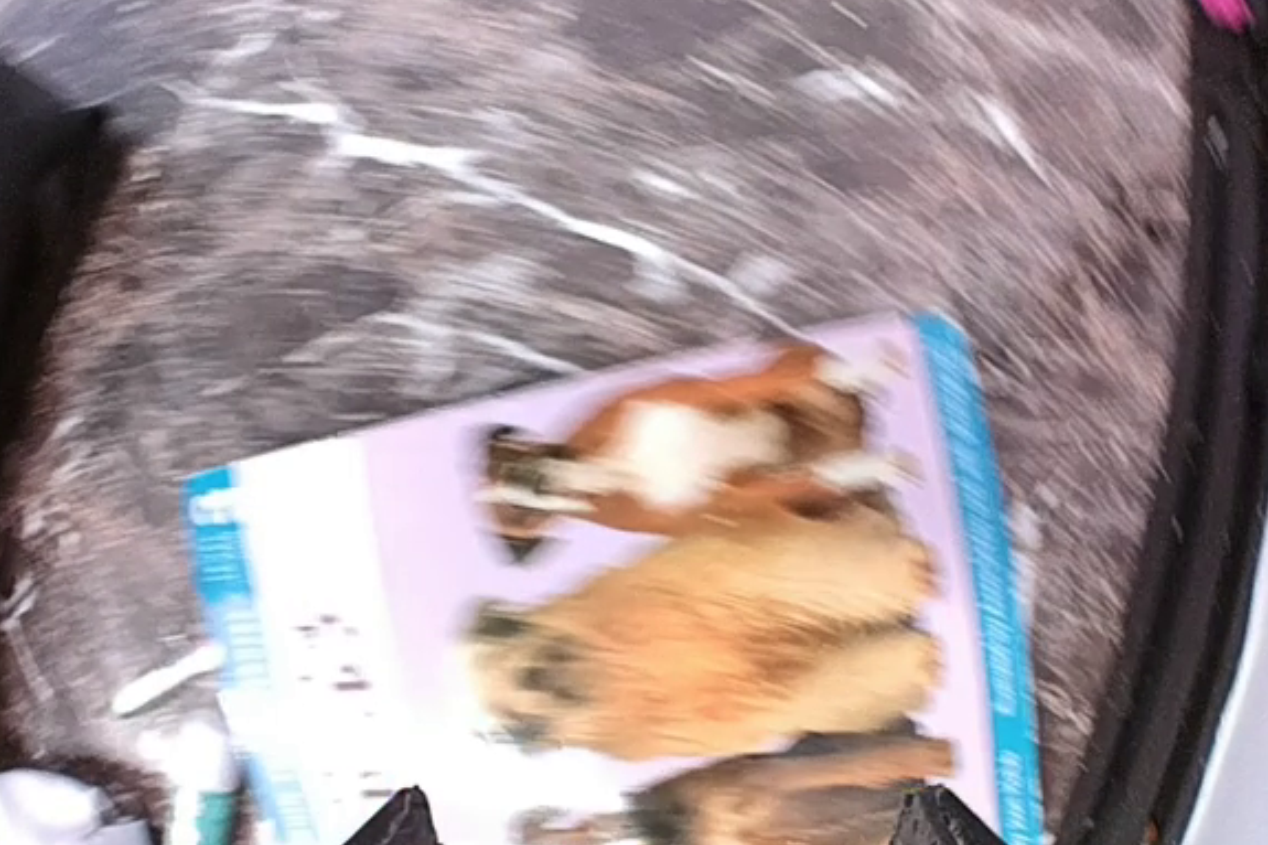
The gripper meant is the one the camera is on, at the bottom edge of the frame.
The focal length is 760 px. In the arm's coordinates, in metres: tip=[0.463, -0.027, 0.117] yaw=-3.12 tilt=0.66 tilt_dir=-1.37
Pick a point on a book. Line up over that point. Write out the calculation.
Book: at (669, 616)
Where the gripper would land: (722, 731)
Gap right in the image ~ -0.012 m
Gap up in the image ~ 0.029 m
Image right, in the arm's axes = (cos(yaw), sin(yaw)) = (cos(-3.12), sin(-3.12)) = (-1.000, -0.022)
Image up, in the arm's axes = (-sin(yaw), cos(yaw)) = (0.022, -1.000)
Move = gap right * image right + gap up * image up = -0.012 * (-1.000, -0.022) + 0.029 * (0.022, -1.000) = (0.013, -0.029) m
Target = tip + move = (0.463, -0.027) + (0.013, -0.029) = (0.476, -0.056) m
Distance to move = sqrt(0.013**2 + (-0.029)**2) = 0.032 m
Lined up to begin with (within 0.02 m)? 0.032 >= 0.02, so no
